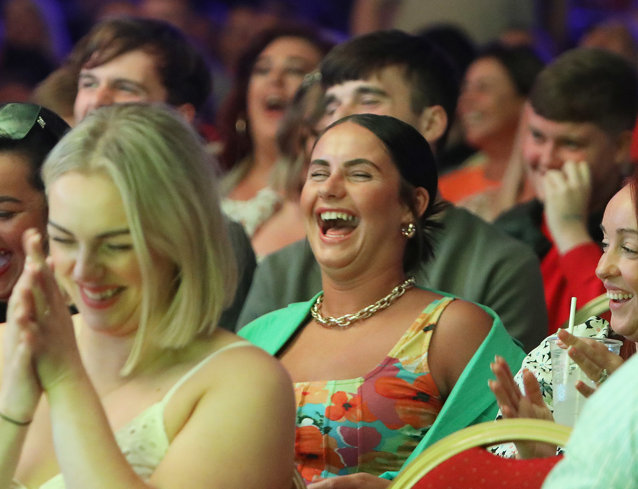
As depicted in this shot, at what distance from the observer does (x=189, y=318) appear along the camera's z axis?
317cm

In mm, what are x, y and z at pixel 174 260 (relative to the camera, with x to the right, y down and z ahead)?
(-194, 22, 3191)

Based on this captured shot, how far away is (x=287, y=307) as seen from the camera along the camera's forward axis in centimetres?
512

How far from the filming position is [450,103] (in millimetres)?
6266

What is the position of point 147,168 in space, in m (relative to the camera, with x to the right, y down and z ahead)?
(-0.23, -0.10, 3.16)

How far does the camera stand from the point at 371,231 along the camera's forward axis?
15.5 feet

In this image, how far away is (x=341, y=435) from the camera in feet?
14.3

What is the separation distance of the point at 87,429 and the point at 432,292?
2033 mm

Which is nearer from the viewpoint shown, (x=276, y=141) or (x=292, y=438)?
(x=292, y=438)

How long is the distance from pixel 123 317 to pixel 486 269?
2.34m

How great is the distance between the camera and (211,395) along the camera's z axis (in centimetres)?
304

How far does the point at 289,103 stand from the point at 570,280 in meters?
1.83

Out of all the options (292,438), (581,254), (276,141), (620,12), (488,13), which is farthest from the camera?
(620,12)

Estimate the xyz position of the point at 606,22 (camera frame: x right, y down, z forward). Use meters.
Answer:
(1.71, -1.32, 14.19)

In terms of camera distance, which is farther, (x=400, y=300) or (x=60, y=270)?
(x=400, y=300)

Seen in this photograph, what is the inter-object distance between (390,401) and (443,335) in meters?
0.20

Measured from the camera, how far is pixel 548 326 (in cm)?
581

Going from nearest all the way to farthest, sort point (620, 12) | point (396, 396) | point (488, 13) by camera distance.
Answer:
point (396, 396), point (488, 13), point (620, 12)

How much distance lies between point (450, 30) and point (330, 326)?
15.6 feet

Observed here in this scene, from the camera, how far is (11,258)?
4.62 meters

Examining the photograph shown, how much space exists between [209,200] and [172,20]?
403 inches

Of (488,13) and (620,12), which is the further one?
(620,12)

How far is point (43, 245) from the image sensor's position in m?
4.65
